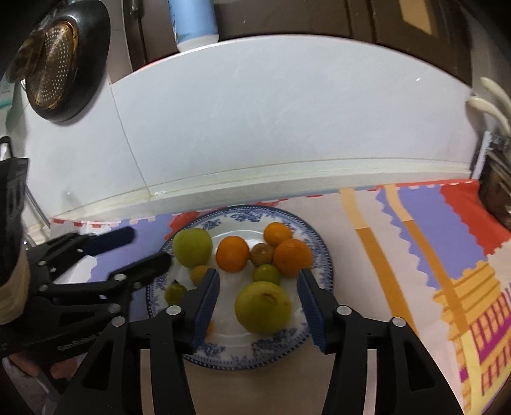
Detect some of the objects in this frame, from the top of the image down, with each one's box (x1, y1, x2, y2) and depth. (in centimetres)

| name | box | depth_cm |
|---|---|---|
| blue and white plate | [146, 205, 333, 371] | 15.0 |
| orange fruit | [263, 222, 293, 247] | 22.3 |
| yellow-green round fruit | [172, 228, 212, 268] | 20.8 |
| orange fruit | [216, 236, 250, 273] | 20.2 |
| orange fruit | [273, 238, 313, 277] | 19.0 |
| yellow-green round fruit | [253, 264, 281, 285] | 18.8 |
| yellow-green round fruit | [190, 265, 211, 287] | 20.0 |
| yellow-green round fruit | [235, 281, 291, 335] | 14.0 |
| yellow-green round fruit | [164, 281, 187, 306] | 17.3 |

